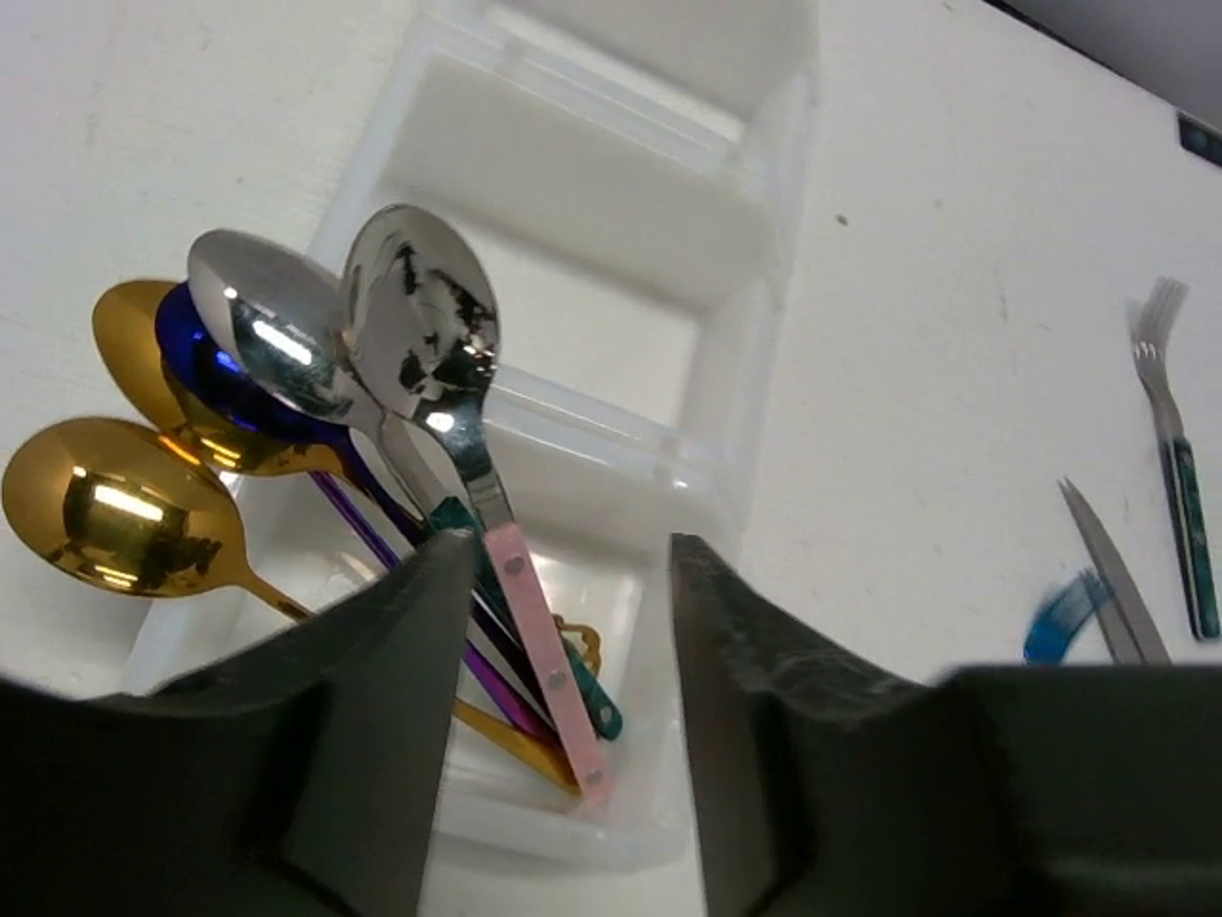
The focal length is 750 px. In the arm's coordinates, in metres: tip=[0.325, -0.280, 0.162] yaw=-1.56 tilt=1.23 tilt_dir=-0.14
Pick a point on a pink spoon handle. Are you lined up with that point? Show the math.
Pink spoon handle: at (545, 640)
Spot straight below the gripper: (433, 622)
Error right in the image ≈ 0.028 m
Error up in the image ≈ -0.009 m
Image right, in the arm's axes = (cos(yaw), sin(yaw)) = (cos(-1.56), sin(-1.56)) = (0.011, -1.000)
Image up, in the arm's axes = (-sin(yaw), cos(yaw)) = (1.000, 0.011)
Move = error right × image right + error up × image up = 0.028 × (0.011, -1.000) + (-0.009) × (1.000, 0.011) = (-0.009, -0.028) m
Target = tip + move = (0.325, -0.280) + (-0.009, -0.028) = (0.316, -0.308) m
Distance to move = √((-0.009)² + (-0.028)²) = 0.029 m
Lined up (within 0.02 m)? 0.029 ≥ 0.02, so no
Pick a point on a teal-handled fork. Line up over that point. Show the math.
Teal-handled fork: at (1179, 488)
Spot straight below the gripper: (433, 622)
Error right in the image ≈ 0.419 m
Error up in the image ≈ 0.090 m
Image right, in the arm's axes = (cos(yaw), sin(yaw)) = (cos(-1.56), sin(-1.56)) = (0.011, -1.000)
Image up, in the arm's axes = (-sin(yaw), cos(yaw)) = (1.000, 0.011)
Move = error right × image right + error up × image up = 0.419 × (0.011, -1.000) + 0.090 × (1.000, 0.011) = (0.095, -0.418) m
Target = tip + move = (0.325, -0.280) + (0.095, -0.418) = (0.420, -0.698) m
Distance to move = √(0.095² + (-0.418)²) = 0.429 m
Lined up already (within 0.02 m)? 0.429 ≥ 0.02, so no
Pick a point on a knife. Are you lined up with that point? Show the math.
Knife: at (1117, 593)
Spot straight below the gripper: (433, 622)
Error right in the image ≈ 0.358 m
Error up in the image ≈ 0.027 m
Image right, in the arm's axes = (cos(yaw), sin(yaw)) = (cos(-1.56), sin(-1.56)) = (0.011, -1.000)
Image up, in the arm's axes = (-sin(yaw), cos(yaw)) = (1.000, 0.011)
Move = error right × image right + error up × image up = 0.358 × (0.011, -1.000) + 0.027 × (1.000, 0.011) = (0.031, -0.358) m
Target = tip + move = (0.325, -0.280) + (0.031, -0.358) = (0.356, -0.638) m
Distance to move = √(0.031² + (-0.358)²) = 0.359 m
Lined up (within 0.02 m)? 0.359 ≥ 0.02, so no
